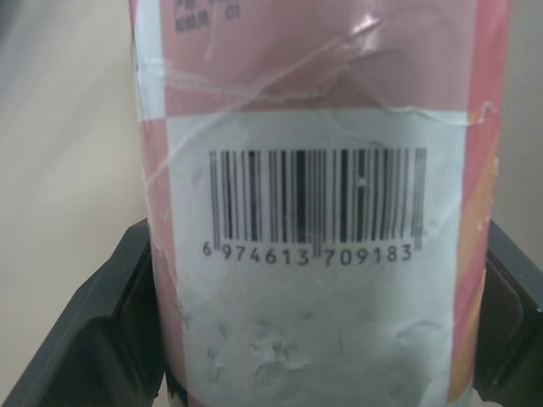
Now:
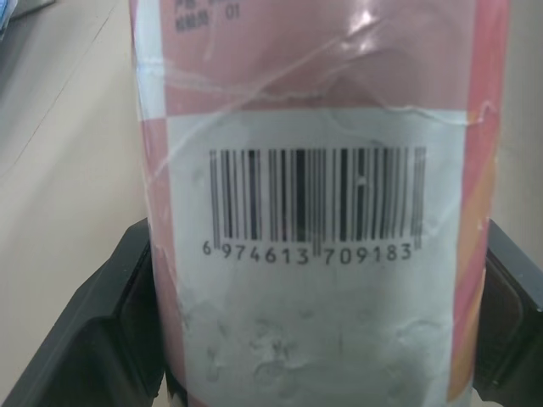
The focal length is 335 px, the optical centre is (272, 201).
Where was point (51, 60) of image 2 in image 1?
[43, 31]
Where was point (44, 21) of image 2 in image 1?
out of view
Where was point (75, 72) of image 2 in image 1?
[69, 45]
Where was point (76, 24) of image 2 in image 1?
out of view
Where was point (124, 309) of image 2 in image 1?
on the gripper
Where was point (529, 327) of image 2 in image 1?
on the gripper
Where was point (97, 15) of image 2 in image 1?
out of view
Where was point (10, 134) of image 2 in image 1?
out of view
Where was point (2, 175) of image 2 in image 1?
out of view
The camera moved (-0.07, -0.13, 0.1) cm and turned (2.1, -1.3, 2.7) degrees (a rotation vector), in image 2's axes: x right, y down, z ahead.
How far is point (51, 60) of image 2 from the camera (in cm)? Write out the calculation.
In image 1: (43, 31)
Lens distortion: small
Without the rotation = (43, 31) rotated by (-2.1, 1.3, -2.7) degrees = (51, 59)
Disparity in y = 59 - 60 = -1 px, too small to triangulate
Depth: about 23.5 cm
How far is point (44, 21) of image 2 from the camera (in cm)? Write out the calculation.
In image 1: out of view, so can't triangulate
Depth: about 26.8 cm
